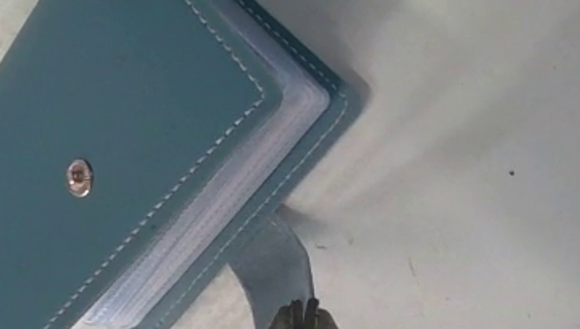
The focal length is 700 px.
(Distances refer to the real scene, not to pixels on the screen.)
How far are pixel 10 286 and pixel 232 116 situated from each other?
7.5 cm

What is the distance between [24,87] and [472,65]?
11.1cm

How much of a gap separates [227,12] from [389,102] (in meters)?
0.05

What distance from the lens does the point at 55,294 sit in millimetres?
165

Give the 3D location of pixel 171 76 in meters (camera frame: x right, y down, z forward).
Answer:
(-0.026, -0.019, 0.154)

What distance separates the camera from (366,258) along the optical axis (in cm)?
19.8

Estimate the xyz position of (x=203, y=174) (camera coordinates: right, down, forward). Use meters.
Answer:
(-0.018, 0.003, 0.149)

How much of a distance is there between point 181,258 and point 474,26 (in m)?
0.09

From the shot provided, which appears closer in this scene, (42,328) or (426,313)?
(42,328)

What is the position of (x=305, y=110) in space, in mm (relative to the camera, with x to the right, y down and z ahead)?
(4, -12, 168)

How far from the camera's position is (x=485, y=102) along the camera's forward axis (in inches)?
7.05

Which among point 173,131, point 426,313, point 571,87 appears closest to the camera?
point 173,131

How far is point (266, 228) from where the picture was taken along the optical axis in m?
0.20

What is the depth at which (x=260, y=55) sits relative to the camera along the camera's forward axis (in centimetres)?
14.9

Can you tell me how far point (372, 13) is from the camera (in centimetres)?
17.9

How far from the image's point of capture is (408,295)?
19.8cm

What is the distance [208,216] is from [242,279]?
4.3 cm

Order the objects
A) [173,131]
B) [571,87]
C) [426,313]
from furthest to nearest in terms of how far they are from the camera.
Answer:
[426,313] → [571,87] → [173,131]

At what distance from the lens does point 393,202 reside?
192 mm

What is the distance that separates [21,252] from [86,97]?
42mm

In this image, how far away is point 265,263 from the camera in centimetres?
19.8

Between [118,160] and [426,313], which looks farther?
[426,313]
